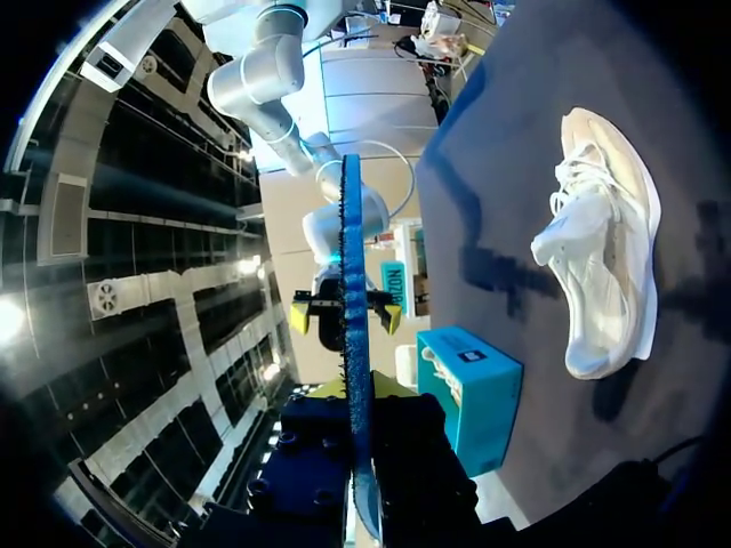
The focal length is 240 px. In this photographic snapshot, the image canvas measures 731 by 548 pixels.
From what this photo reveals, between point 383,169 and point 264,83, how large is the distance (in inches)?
75.10

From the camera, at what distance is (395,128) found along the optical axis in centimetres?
198.7

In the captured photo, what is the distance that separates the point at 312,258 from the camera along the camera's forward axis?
7.586ft

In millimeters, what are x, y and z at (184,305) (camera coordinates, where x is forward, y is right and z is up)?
(4436, -4110, -585)

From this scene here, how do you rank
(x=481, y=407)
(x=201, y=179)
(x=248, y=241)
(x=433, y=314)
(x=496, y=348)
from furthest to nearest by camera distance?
(x=248, y=241) > (x=201, y=179) > (x=433, y=314) > (x=496, y=348) > (x=481, y=407)

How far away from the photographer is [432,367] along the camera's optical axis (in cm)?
74.3

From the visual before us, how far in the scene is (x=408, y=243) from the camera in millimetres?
1771

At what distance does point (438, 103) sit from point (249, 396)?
26.914 feet

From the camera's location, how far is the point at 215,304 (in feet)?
18.07

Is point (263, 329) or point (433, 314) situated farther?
point (263, 329)

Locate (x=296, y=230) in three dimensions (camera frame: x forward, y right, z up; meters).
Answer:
(2.203, -0.633, 0.474)

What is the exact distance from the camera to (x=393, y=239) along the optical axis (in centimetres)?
196.8

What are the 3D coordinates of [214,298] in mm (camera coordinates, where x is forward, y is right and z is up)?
(5498, -3924, -490)

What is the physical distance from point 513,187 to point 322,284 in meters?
0.38

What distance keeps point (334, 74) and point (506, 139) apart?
2514 millimetres

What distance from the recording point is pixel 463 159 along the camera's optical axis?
537mm

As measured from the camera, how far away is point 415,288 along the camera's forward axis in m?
1.88

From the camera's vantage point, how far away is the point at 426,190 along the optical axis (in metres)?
0.89

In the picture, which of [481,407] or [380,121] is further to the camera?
[380,121]

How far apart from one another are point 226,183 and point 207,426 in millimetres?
6646

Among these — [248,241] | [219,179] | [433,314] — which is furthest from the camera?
[248,241]

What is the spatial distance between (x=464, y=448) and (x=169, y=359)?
5644 mm

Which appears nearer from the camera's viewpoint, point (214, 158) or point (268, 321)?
point (214, 158)
